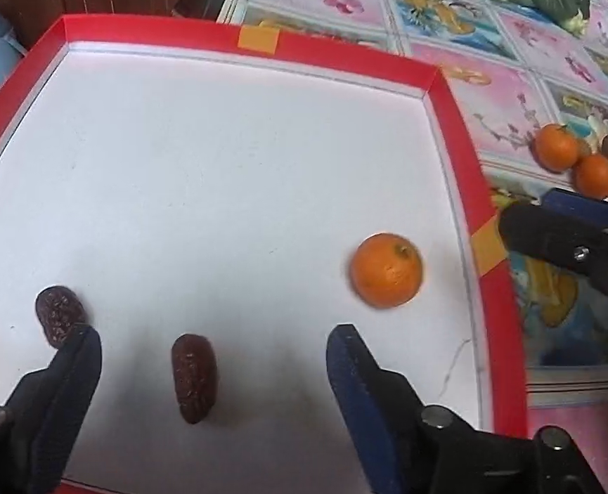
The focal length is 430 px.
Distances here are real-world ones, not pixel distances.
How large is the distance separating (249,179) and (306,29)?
0.185 metres

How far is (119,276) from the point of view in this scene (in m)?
0.168

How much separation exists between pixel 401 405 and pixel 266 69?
0.238 m

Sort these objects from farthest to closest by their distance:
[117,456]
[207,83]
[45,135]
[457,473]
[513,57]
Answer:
[513,57]
[207,83]
[45,135]
[117,456]
[457,473]

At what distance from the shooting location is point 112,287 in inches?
6.48

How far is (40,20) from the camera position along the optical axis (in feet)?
3.820

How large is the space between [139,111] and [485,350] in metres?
0.219

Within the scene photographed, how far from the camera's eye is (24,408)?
0.227ft

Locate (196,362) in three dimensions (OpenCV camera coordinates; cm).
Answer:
(-3.7, 4.1, 14.5)

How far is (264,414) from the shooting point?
15.4cm

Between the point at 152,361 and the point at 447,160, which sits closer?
the point at 152,361

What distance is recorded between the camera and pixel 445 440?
75mm

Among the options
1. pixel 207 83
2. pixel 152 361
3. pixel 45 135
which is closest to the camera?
pixel 152 361

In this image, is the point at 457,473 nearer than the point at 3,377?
Yes

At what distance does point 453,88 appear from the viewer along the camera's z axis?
31.5 centimetres

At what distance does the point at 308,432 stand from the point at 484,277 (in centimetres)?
11.1

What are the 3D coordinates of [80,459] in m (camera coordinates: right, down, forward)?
(-0.076, 0.079, 0.127)

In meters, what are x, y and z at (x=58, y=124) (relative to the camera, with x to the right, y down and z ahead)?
(-0.134, -0.068, 0.205)

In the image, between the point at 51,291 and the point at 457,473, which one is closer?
the point at 457,473

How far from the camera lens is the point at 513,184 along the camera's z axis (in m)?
0.264

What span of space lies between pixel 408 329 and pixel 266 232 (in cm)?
7.8

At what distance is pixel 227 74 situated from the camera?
0.256m

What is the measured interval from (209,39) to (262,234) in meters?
0.144
